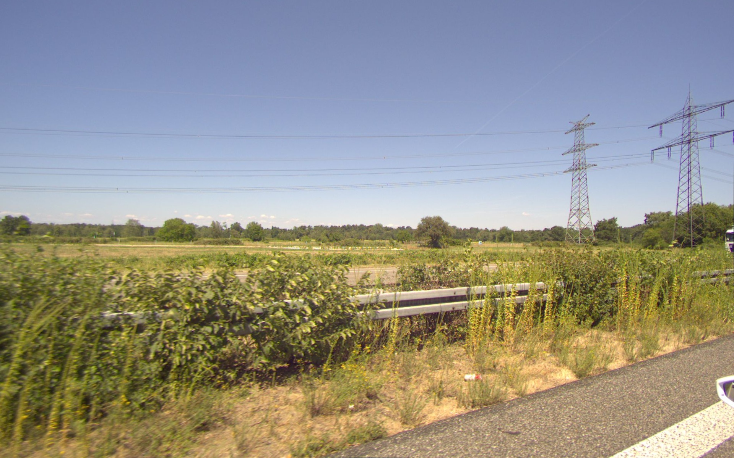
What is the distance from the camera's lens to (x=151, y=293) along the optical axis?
135 inches

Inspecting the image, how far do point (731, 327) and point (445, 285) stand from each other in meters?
5.24

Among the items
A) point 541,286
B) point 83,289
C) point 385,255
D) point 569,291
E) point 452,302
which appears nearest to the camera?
point 83,289

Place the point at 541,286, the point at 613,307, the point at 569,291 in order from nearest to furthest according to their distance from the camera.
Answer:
the point at 541,286 → the point at 569,291 → the point at 613,307

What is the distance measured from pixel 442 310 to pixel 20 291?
4446mm

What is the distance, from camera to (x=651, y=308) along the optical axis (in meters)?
6.50

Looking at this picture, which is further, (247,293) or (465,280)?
(465,280)

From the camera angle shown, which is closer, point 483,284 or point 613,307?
point 483,284

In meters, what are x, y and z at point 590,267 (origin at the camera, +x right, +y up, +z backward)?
(3.77, -0.59, -6.44)

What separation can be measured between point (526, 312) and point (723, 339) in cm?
291

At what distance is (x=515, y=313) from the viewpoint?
18.7 feet

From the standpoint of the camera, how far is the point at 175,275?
11.5 ft

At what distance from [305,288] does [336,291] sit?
36cm

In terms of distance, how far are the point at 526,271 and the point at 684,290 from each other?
3.78m

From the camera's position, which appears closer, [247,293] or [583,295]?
[247,293]

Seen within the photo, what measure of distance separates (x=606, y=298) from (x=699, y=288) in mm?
3532

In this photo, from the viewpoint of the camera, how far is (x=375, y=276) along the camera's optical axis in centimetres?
451

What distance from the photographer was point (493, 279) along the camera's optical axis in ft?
19.0

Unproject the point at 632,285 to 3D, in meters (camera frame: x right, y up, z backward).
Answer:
(4.90, -0.96, -7.03)

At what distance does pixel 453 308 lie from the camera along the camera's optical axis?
5.12m

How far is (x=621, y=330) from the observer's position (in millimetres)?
5743

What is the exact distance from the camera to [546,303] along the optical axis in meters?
5.57

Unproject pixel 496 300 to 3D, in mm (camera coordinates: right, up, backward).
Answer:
(1810, -946, -5393)
